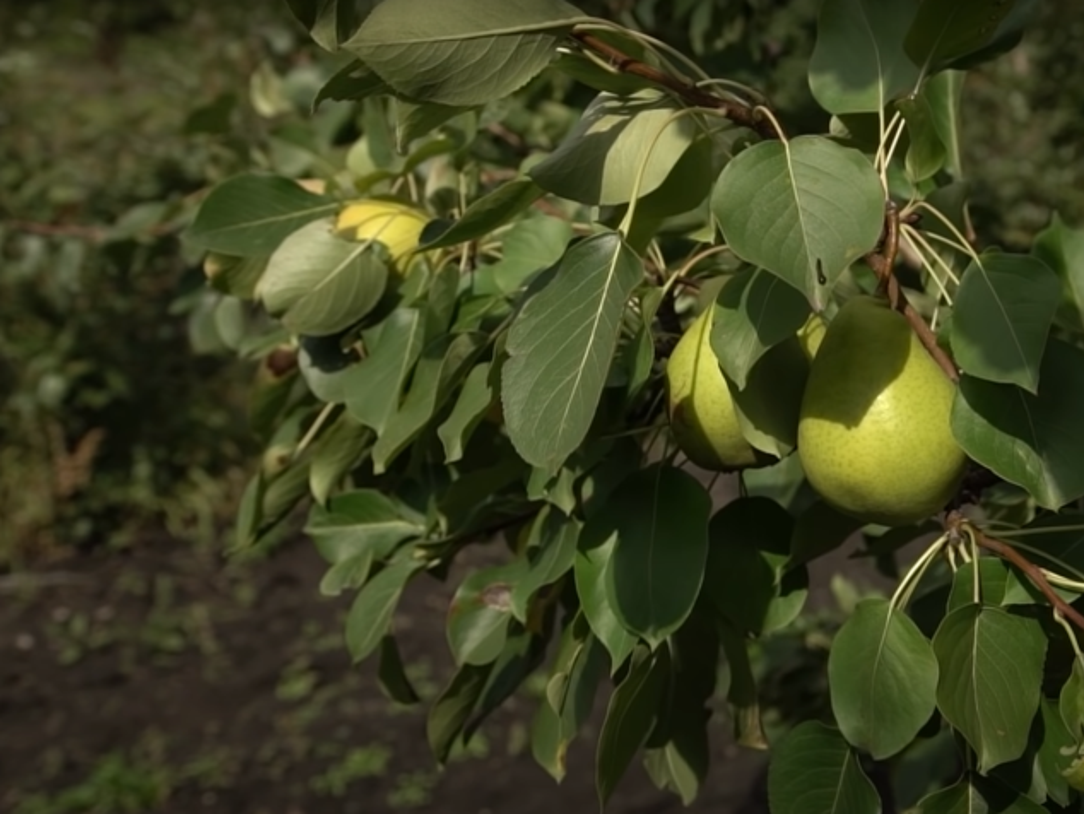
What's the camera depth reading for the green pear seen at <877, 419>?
Close to 0.725 m.

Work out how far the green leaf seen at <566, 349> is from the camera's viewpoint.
Approximately 0.706 m.

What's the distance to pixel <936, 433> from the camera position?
Approximately 0.729 m.

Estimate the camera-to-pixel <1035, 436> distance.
The depth is 0.718 m.

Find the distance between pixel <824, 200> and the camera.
Around 0.708 m.

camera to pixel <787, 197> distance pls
Its depth is about 0.708 m.

